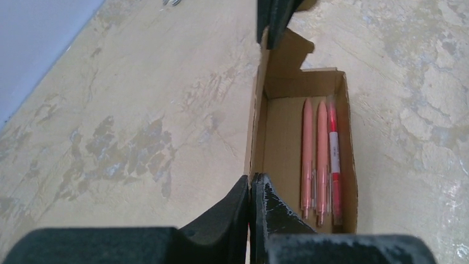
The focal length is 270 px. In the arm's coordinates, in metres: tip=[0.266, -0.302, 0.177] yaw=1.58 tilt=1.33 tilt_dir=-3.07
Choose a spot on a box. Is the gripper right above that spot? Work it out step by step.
Box: at (285, 83)
Where the gripper would land: (296, 225)
Error right in the picture ≈ -0.001 m
Error up in the picture ≈ 0.157 m
Picture right, in the arm's axes = (cos(yaw), sin(yaw)) = (cos(1.58), sin(1.58)) = (-0.009, 1.000)
Picture up, in the arm's axes = (-sin(yaw), cos(yaw)) = (-1.000, -0.009)
Move = error right · picture right + error up · picture up = -0.001 · (-0.009, 1.000) + 0.157 · (-1.000, -0.009) = (-0.157, -0.002) m
New position = tip + move = (0.266, -0.302) + (-0.157, -0.002) = (0.109, -0.304) m
Distance to move = √((-0.157)² + (-0.002)²) = 0.157 m
Lined up (within 0.02 m)? 0.157 ≥ 0.02, so no
